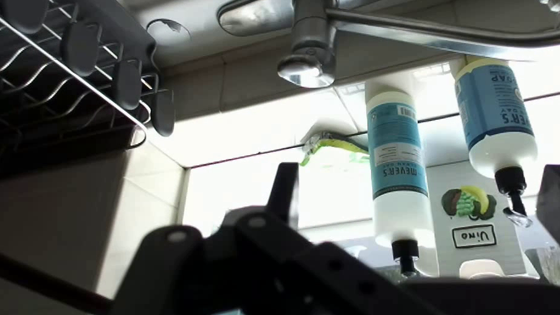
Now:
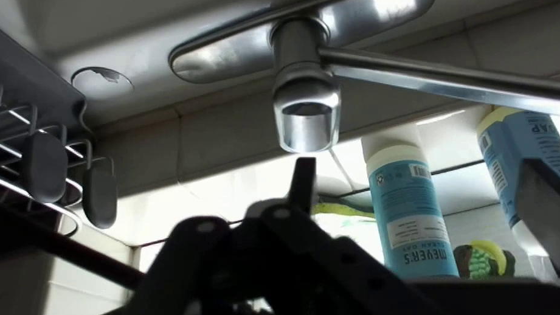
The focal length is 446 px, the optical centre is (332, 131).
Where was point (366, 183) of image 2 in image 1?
[366, 124]
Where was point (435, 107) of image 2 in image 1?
[422, 60]
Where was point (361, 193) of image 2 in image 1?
[364, 134]
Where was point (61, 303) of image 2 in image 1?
[130, 196]
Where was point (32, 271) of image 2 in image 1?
[110, 169]
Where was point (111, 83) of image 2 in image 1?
[175, 33]
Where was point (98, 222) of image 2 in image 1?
[161, 131]
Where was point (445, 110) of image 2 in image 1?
[430, 62]
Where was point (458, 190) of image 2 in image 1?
[448, 139]
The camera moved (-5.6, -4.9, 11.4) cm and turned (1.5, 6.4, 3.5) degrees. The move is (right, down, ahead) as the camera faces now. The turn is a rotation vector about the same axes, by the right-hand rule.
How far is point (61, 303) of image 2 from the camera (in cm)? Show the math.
In image 1: (130, 196)
Lens distortion: small
Without the rotation = (130, 196) rotated by (-1.5, -6.4, -3.5) degrees = (70, 227)
Parallax in y = 227 - 303 = -76 px
Pixels from centre = 227 - 131 = 96 px
Depth = (focal length * move down - pixels from centre * move ahead) / parallax = (446 * (-4.9) - 96 * 11.4) / (-76) = (-2185.4 - 1094.4) / (-76) = -3279.8 / (-76) = 43.2 cm
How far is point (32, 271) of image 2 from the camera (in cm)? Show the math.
In image 1: (110, 169)
Lens distortion: small
Without the rotation = (110, 169) rotated by (-1.5, -6.4, -3.5) degrees = (46, 200)
Parallax in y = 200 - 271 = -71 px
Pixels from centre = 200 - 131 = 69 px
Depth = (focal length * move down - pixels from centre * move ahead) / parallax = (446 * (-4.9) - 69 * 11.4) / (-71) = (-2185.4 - 786.6) / (-71) = -2972 / (-71) = 41.9 cm
